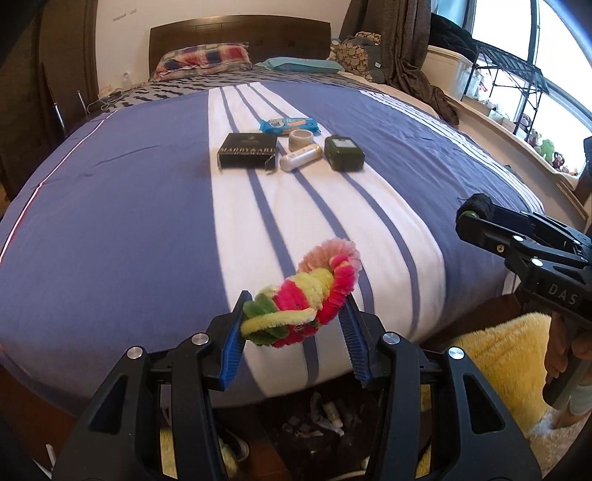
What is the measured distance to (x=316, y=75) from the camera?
3.885 feet

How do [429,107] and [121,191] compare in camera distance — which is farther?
[429,107]

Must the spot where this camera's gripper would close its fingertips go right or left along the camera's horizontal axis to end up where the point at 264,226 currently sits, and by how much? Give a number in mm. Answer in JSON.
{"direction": "left", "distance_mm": 27}

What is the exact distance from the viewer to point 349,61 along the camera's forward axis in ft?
4.41

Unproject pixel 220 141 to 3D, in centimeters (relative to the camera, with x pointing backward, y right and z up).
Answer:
(-31.6, -11.8, 15.0)

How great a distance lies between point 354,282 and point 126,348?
6.52 inches

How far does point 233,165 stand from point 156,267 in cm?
15.3

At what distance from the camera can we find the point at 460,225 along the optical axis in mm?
126

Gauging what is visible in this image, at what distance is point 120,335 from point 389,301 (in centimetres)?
21.6

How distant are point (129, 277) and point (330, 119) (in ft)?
1.45

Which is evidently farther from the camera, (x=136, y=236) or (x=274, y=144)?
(x=274, y=144)

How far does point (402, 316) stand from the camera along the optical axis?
17.9 centimetres

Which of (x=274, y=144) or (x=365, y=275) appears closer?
(x=365, y=275)

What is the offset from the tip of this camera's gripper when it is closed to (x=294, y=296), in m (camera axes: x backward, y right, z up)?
(0.031, -0.001, 0.009)

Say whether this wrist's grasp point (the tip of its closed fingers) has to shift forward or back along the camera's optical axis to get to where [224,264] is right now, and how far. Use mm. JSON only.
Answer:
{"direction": "forward", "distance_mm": 34}

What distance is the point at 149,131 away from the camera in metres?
0.36

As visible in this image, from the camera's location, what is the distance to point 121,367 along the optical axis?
0.168ft

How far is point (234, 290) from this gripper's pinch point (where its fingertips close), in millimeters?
48

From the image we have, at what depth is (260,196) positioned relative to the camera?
22.2 cm

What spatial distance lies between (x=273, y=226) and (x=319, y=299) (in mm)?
104

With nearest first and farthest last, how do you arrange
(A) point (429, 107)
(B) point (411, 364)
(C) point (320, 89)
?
(B) point (411, 364)
(C) point (320, 89)
(A) point (429, 107)

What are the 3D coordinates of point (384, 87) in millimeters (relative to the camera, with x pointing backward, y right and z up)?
(-1161, 571, 979)

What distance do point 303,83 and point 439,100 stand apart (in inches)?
32.15

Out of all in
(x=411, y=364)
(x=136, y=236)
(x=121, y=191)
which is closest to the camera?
(x=411, y=364)

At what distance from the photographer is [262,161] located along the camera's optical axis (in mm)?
254

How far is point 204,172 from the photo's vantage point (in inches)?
9.83

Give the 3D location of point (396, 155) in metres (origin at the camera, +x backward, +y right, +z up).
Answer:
(-0.321, 0.158, 0.133)
